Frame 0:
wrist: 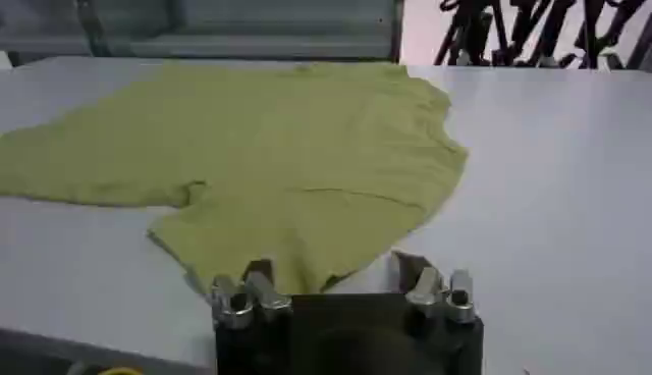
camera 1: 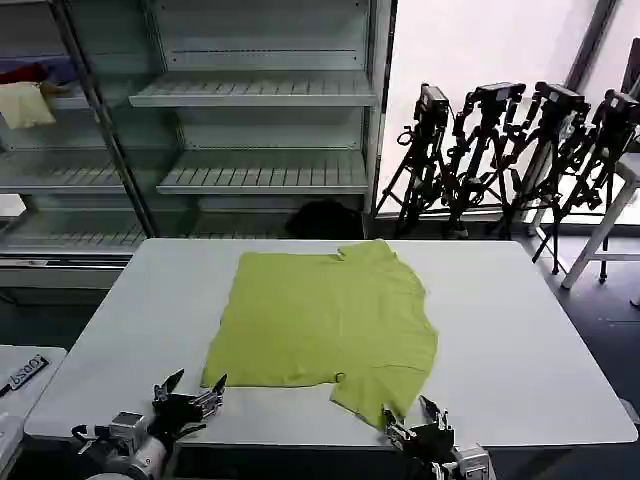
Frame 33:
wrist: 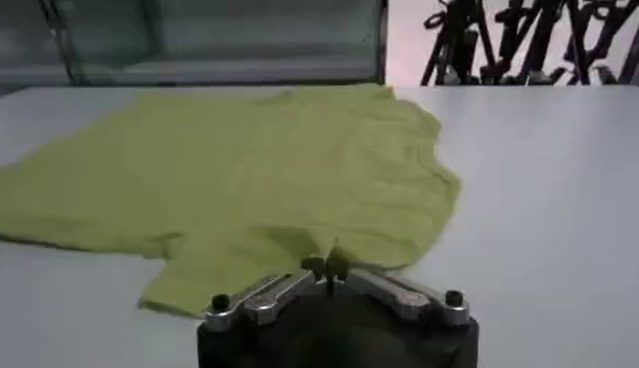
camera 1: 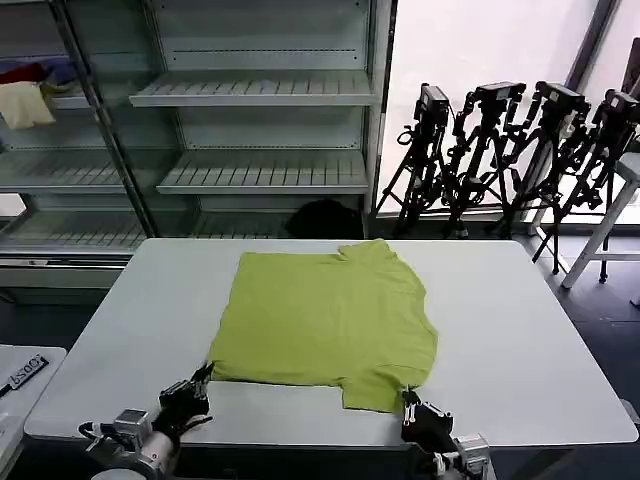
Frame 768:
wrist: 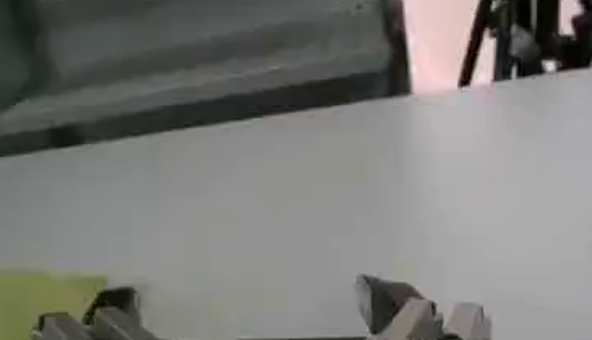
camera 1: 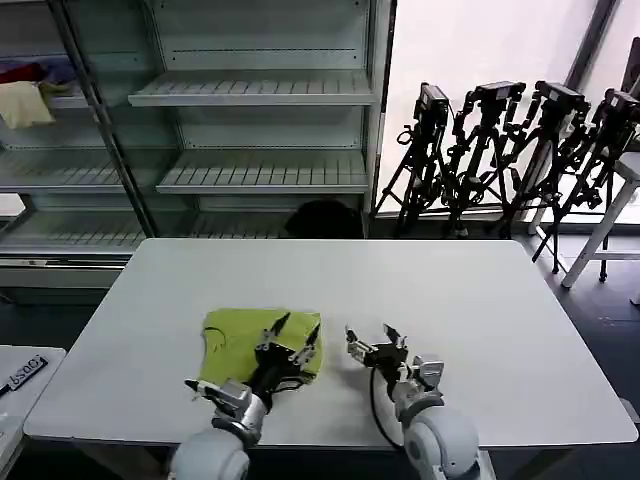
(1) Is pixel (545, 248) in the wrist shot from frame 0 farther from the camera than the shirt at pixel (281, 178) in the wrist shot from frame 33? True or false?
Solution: False.
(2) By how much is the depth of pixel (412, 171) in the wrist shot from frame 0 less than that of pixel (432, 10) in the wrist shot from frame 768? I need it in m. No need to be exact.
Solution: 0.96
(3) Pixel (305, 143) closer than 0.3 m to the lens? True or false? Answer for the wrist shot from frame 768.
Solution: False.
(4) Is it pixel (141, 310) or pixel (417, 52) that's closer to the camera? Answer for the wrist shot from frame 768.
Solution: pixel (141, 310)
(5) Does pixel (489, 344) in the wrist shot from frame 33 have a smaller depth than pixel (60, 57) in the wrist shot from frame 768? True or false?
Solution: True.
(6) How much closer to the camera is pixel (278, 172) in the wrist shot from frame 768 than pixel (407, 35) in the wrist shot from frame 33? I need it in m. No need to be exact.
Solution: 0.88
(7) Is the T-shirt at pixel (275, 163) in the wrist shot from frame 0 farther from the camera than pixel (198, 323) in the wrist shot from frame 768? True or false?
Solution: True.
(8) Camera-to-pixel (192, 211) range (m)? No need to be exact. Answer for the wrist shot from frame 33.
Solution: 0.32
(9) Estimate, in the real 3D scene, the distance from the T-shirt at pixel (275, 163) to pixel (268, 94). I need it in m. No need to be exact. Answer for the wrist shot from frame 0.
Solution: 0.21
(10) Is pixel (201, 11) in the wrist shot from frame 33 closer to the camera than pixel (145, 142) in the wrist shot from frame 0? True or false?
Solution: False.
